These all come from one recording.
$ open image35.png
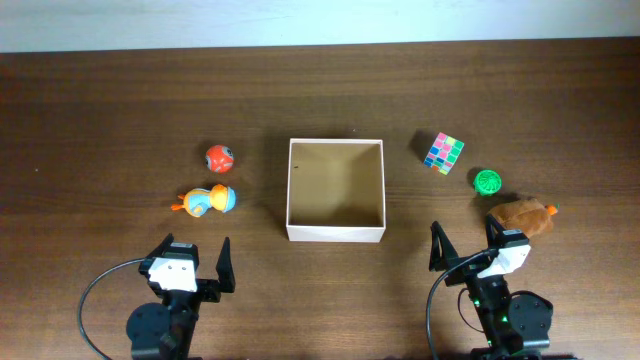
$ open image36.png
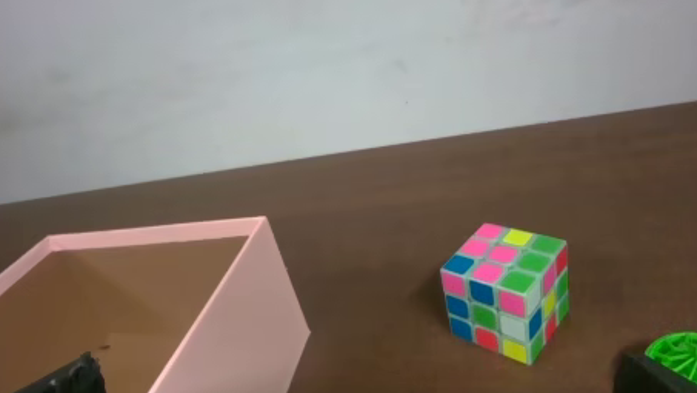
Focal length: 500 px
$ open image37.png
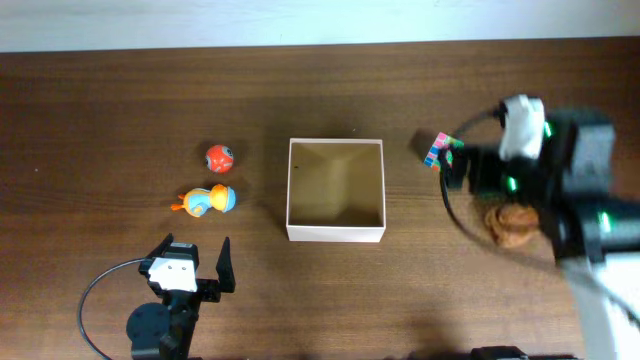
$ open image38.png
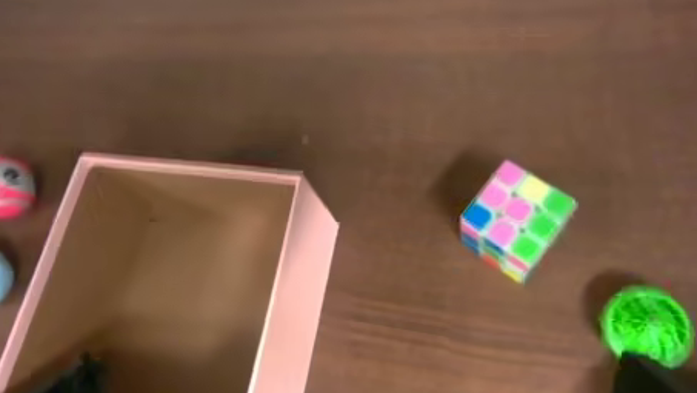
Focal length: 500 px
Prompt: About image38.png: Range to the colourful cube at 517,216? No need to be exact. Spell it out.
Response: thirty-four centimetres

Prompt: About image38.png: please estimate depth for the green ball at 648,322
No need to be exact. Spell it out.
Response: thirty-three centimetres

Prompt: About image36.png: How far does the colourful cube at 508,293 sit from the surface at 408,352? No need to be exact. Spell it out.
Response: eight centimetres

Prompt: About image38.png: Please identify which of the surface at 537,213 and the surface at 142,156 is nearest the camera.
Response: the surface at 537,213

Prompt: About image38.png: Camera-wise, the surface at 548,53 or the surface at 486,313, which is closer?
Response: the surface at 486,313

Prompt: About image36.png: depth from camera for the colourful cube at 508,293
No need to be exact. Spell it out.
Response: twenty-eight centimetres

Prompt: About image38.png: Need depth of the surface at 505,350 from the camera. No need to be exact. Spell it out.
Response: thirty-six centimetres

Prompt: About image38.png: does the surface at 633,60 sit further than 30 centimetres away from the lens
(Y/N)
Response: Y

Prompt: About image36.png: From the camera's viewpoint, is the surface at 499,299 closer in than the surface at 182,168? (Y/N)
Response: Y

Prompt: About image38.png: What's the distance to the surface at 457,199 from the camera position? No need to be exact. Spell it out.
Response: forty-one centimetres

